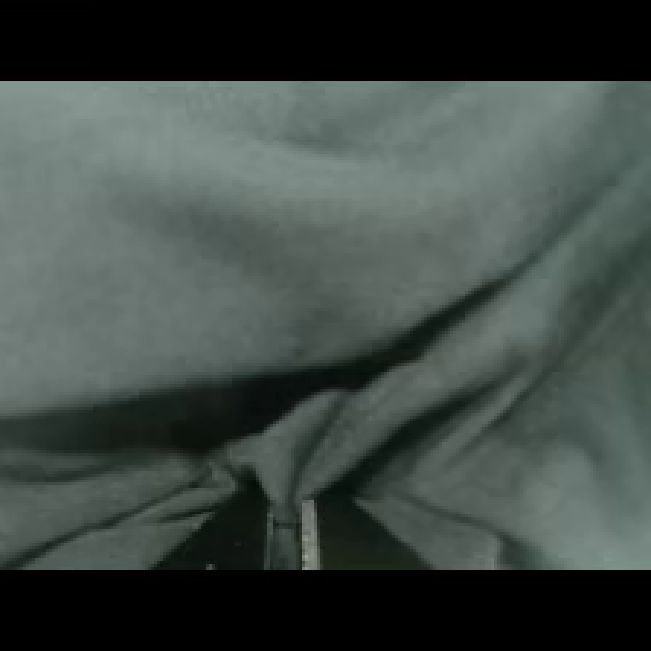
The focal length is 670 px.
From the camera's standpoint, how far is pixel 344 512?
15.7 centimetres

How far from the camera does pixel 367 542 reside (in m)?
0.141
